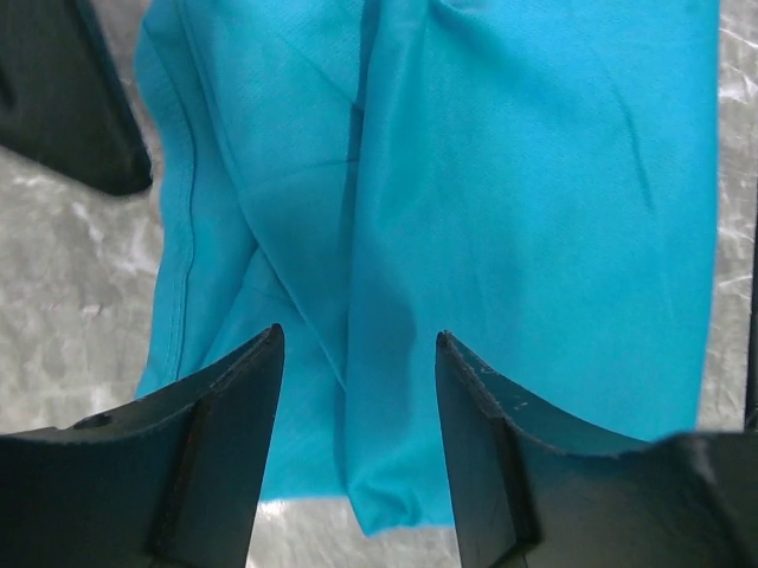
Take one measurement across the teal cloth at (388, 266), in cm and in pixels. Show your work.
Physical size ≈ 22.2 cm
Edges: (161, 266), (712, 266)
Size in pixels = 712 − 161 = 551 px
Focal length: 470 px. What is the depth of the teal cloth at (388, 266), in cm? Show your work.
Depth = focal length × physical size ÷ size in pixels = 470 × 22.2 ÷ 551 = 18.9 cm
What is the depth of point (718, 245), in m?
0.225
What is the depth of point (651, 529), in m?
0.039
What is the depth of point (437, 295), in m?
0.180
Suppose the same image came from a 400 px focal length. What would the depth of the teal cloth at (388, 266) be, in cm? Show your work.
Depth = focal length × physical size ÷ size in pixels = 400 × 22.2 ÷ 551 = 16.1 cm
